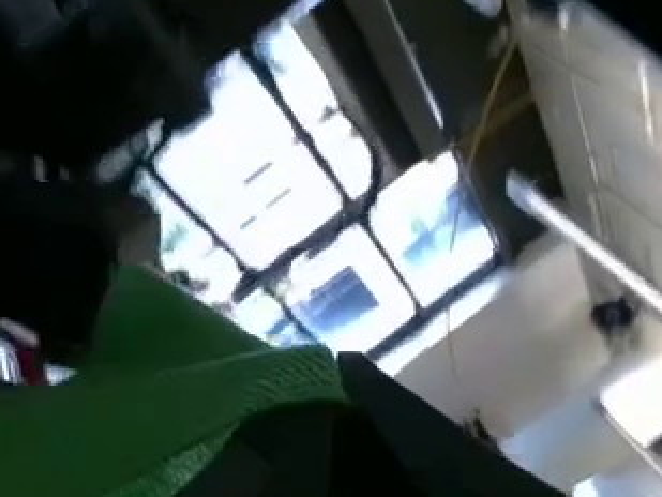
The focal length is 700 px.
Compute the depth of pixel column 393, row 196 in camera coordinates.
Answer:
4.34 m
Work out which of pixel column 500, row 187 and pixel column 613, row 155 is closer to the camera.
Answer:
Pixel column 613, row 155
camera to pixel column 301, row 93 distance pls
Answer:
3.88 m
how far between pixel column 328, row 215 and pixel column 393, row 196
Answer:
0.42 m
